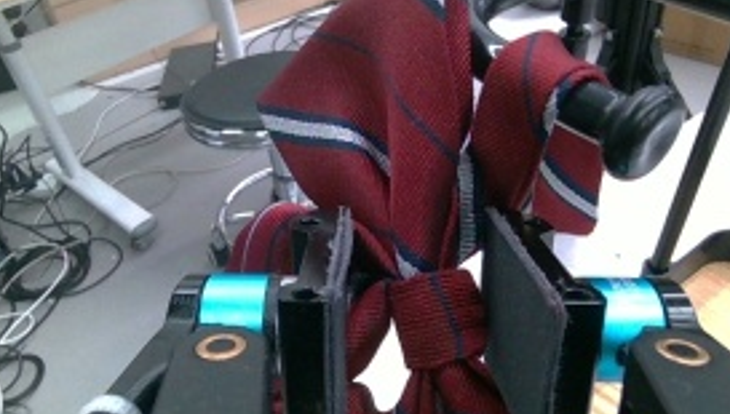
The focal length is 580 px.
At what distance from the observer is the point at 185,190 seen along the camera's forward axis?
1585 millimetres

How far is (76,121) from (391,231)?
7.070ft

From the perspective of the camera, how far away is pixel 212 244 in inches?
52.98

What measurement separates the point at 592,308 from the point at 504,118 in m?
0.039

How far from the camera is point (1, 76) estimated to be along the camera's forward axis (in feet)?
7.220

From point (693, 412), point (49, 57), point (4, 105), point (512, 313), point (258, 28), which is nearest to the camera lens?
point (693, 412)

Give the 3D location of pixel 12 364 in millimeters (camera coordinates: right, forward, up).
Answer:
(-710, 1143, -318)

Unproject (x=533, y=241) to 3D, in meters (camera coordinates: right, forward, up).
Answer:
(0.026, 0.091, -0.006)

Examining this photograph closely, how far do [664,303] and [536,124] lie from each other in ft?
0.116

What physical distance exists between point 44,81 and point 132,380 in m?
1.634

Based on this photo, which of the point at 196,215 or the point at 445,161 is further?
the point at 196,215

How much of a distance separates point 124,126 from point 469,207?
200.2 centimetres

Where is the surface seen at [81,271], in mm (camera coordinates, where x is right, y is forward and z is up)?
(-662, 1343, -151)

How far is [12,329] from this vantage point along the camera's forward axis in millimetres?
1212

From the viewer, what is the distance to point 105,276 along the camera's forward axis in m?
1.341

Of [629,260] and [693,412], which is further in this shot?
[629,260]

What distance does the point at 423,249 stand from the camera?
104 mm

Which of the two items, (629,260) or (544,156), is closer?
(544,156)

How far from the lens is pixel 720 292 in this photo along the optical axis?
278 mm

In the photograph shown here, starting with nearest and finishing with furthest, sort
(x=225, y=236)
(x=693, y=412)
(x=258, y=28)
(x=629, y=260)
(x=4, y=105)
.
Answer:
1. (x=693, y=412)
2. (x=629, y=260)
3. (x=225, y=236)
4. (x=4, y=105)
5. (x=258, y=28)

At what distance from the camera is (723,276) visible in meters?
0.283

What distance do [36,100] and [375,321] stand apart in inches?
61.85

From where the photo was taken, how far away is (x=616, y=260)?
31.8cm
